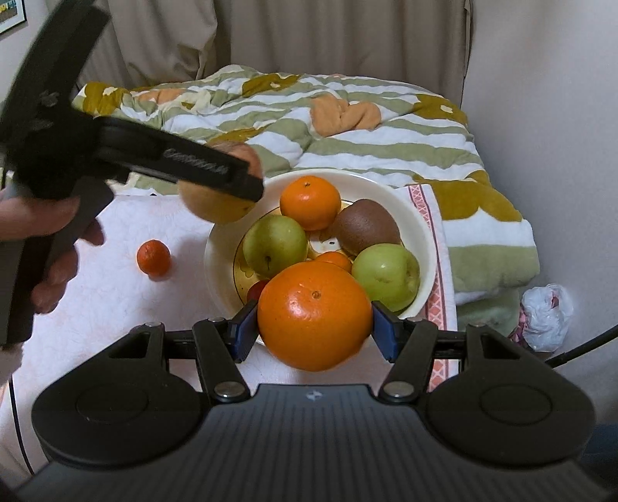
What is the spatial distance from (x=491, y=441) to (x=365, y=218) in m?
0.225

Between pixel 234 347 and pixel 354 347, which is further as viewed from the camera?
pixel 354 347

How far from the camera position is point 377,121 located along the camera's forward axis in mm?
802

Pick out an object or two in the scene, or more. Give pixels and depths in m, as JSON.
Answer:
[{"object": "kiwi", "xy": [365, 231], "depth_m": 0.248}, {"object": "crumpled plastic bag", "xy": [547, 317], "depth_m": 0.468}, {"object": "small mandarin", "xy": [153, 257], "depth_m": 0.254}, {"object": "pale pink cloth", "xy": [128, 301], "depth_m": 0.248}, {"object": "striped quilt", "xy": [348, 131], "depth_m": 0.799}, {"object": "big orange", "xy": [314, 315], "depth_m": 0.112}]

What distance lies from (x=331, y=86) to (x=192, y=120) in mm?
532

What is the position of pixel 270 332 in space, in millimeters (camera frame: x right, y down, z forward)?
(-17, 40, 115)

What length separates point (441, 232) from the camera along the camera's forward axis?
0.952 ft

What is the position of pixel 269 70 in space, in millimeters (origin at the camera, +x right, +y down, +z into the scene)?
(-215, -831, 1256)

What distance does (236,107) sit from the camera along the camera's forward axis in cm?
90.1

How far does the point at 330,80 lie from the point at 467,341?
46.83 inches

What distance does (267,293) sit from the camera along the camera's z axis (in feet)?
0.410

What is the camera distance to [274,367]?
21.0 cm

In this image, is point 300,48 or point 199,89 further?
point 300,48

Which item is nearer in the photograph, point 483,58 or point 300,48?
point 483,58

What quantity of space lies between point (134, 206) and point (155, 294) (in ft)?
0.529

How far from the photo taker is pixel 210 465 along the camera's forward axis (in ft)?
0.112

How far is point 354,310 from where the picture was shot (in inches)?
4.60

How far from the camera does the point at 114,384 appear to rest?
0.162 feet
